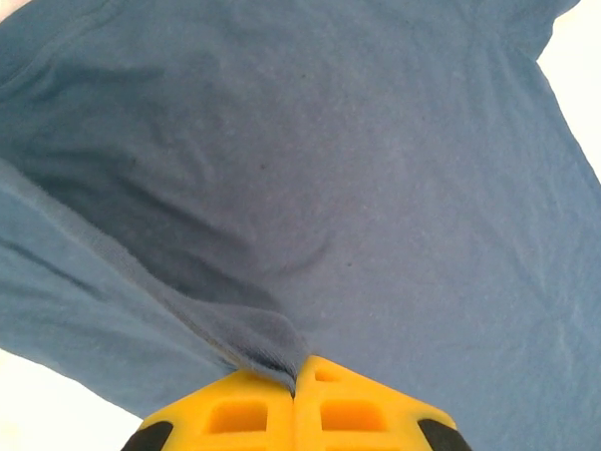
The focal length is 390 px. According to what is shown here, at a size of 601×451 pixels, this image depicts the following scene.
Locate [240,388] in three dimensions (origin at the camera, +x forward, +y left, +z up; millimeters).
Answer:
(73, 11, -31)

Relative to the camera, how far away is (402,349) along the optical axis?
30.0 centimetres

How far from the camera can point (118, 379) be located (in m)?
0.219

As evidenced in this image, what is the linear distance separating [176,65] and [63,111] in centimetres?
6.3

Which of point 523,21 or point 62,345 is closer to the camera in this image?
point 62,345

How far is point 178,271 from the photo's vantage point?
0.230 meters

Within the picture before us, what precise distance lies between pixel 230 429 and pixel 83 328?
169mm

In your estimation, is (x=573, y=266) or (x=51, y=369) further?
(x=573, y=266)

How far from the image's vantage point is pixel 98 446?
0.230m

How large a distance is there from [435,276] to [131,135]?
9.12 inches

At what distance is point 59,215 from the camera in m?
0.188

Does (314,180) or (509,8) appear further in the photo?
(509,8)

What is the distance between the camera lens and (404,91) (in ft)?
0.869

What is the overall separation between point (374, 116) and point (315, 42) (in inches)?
2.35

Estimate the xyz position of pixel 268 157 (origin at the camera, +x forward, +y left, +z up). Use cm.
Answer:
(23.9, 2.0, 4.2)

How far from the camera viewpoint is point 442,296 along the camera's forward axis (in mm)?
306

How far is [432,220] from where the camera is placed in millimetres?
290
